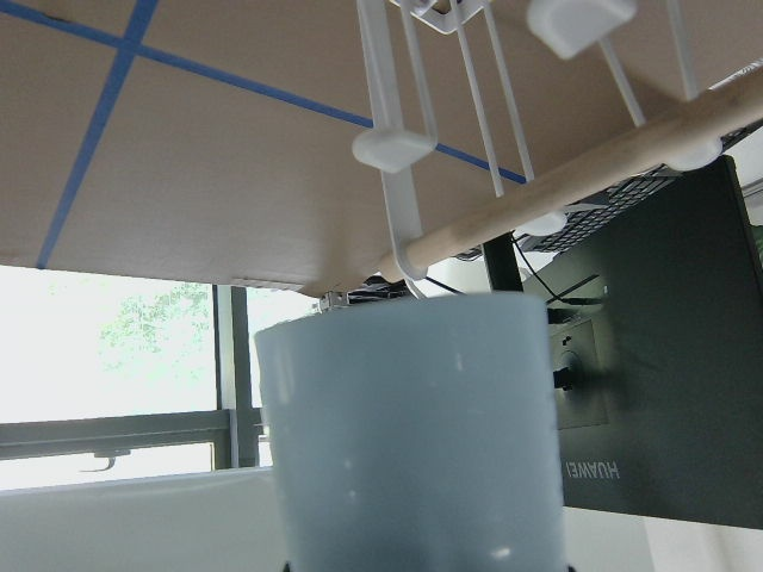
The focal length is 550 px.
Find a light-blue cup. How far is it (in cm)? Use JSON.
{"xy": [409, 410], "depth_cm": 9.4}
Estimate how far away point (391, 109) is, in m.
0.174
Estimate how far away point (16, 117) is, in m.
0.372
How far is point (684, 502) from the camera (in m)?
0.518
